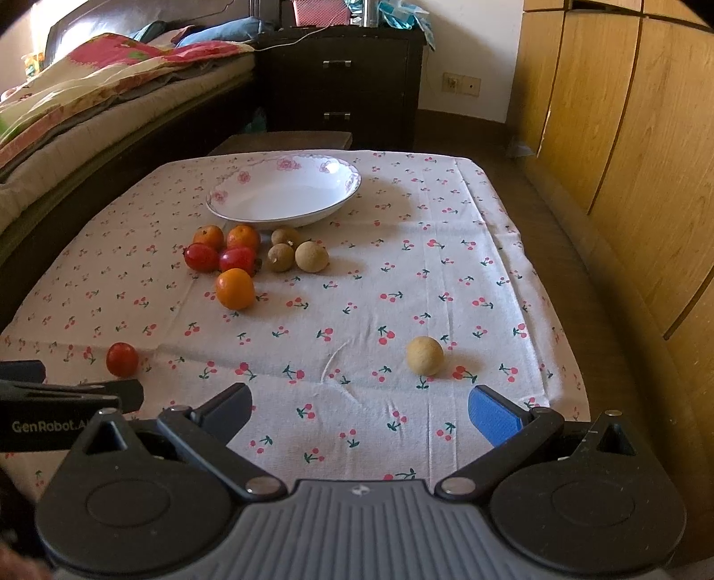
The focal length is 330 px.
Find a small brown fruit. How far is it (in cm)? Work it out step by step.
Location: (311, 256)
Edge pixels: (297, 249), (326, 266)
Size in the image = sqrt((326 - 297)^2 + (266 - 249)^2) = 34 px
True size ≈ 3.1 cm
Distance = focal length * true size / size in the image = 330 * 3.1 / 34 = 30.1 cm
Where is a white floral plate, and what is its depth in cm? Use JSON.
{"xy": [296, 190], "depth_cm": 40.6}
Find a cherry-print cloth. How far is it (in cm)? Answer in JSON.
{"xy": [427, 254], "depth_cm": 32.6}
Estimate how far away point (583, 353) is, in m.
0.583
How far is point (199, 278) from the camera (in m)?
0.297
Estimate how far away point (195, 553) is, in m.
0.035
